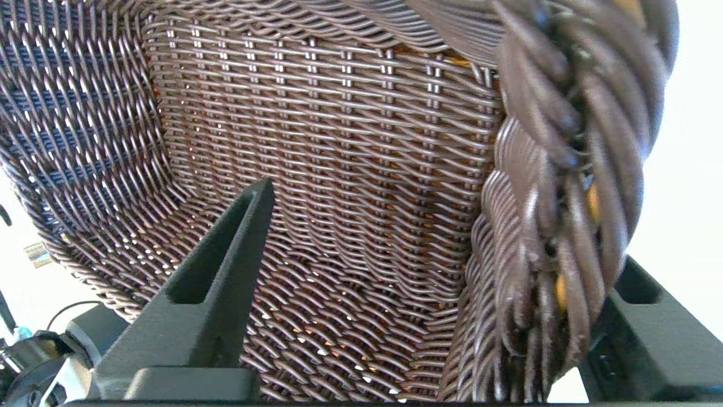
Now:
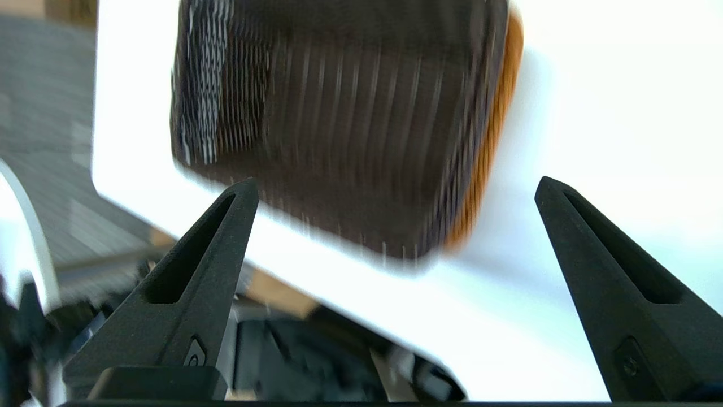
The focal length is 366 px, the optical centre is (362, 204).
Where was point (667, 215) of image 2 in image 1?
out of view
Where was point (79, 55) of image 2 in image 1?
out of view
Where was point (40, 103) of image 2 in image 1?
out of view
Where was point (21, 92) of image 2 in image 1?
out of view
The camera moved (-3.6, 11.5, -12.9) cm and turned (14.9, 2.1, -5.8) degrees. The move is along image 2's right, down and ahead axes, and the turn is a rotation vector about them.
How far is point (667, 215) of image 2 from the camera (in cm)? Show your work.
Match in image 1: out of view, so can't triangulate
Estimated depth ≈ 30.4 cm
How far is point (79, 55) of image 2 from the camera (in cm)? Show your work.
Match in image 1: out of view, so can't triangulate
Estimated depth ≈ 215.1 cm
